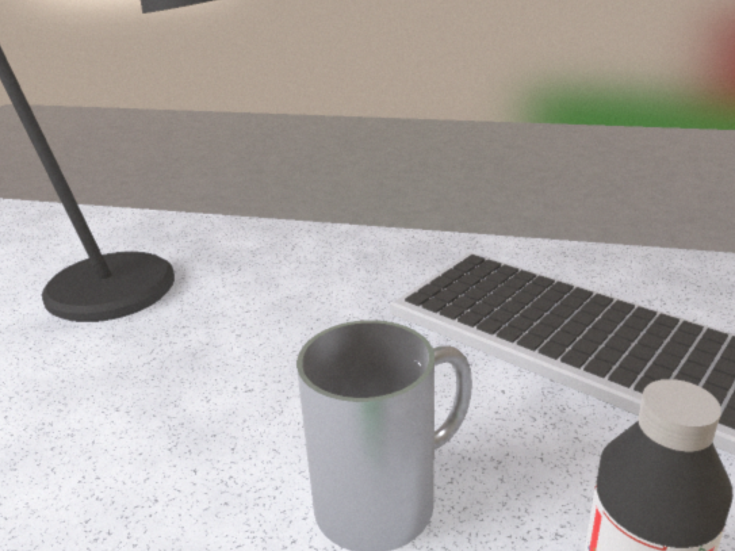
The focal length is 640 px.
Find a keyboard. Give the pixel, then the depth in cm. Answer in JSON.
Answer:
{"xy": [632, 356], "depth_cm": 48.8}

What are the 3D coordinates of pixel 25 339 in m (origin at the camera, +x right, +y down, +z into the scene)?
(-0.302, 0.056, 0.579)

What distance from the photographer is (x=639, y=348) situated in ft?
1.618

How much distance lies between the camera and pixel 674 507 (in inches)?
10.15

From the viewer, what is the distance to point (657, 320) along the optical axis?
0.527m

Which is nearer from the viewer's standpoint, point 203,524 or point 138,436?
point 203,524

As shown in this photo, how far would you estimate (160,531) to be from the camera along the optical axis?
1.269 ft

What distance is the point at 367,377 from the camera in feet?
1.291

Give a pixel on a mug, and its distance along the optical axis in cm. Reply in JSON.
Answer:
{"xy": [375, 435], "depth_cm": 32.3}

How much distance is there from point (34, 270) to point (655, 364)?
61.8cm

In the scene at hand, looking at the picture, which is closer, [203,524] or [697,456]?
[697,456]

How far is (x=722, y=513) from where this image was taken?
260 millimetres

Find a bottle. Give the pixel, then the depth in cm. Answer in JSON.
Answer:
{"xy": [659, 497], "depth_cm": 26.0}

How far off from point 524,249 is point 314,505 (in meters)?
0.405

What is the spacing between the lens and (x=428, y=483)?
36.5 centimetres

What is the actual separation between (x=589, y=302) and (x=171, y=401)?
35.6 cm

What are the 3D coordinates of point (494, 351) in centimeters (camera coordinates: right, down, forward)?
(10.3, 6.1, 51.6)

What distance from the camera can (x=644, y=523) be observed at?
0.264 metres

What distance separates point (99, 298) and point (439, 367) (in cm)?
32.1

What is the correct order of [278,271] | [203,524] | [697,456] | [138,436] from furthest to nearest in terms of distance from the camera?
[278,271]
[138,436]
[203,524]
[697,456]
